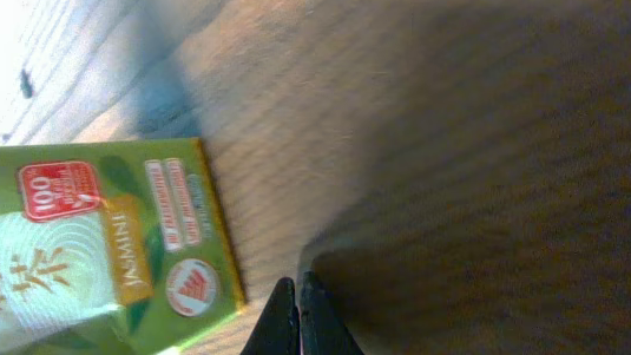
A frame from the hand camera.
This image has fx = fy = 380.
Of point (273, 87) and point (80, 321), which lies nearer to the camera?
(A) point (273, 87)
(B) point (80, 321)
(B) point (80, 321)
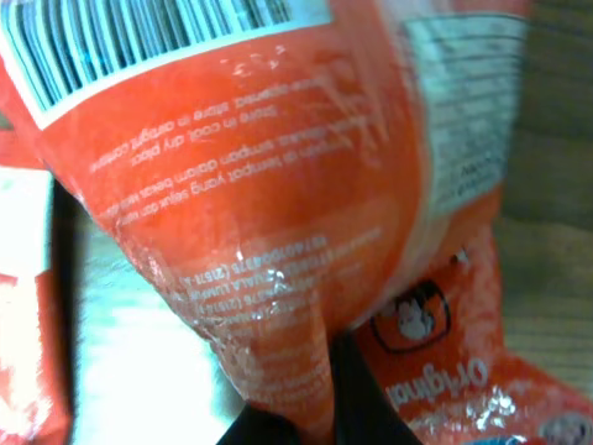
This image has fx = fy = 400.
Of point (425, 399) and point (573, 163), which lies nearer to the camera?
(A) point (425, 399)
(B) point (573, 163)
(A) point (425, 399)
